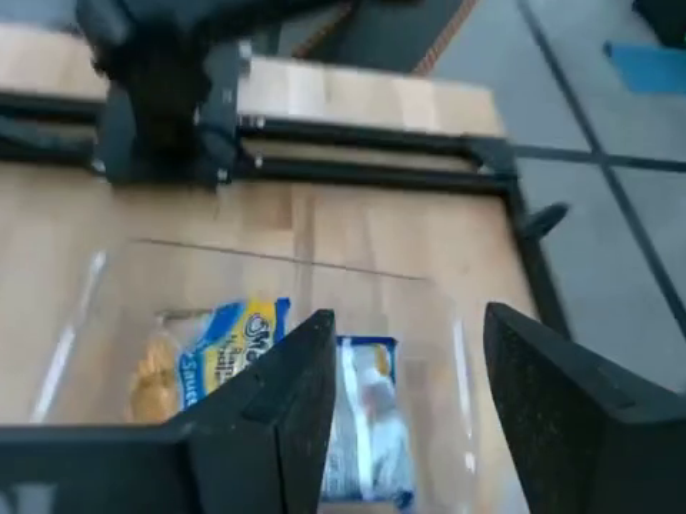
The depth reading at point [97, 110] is 16.9 in.
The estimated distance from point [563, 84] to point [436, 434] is 101.6 in.
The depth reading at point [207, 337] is 13.3 in.
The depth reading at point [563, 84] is 95.7 in.
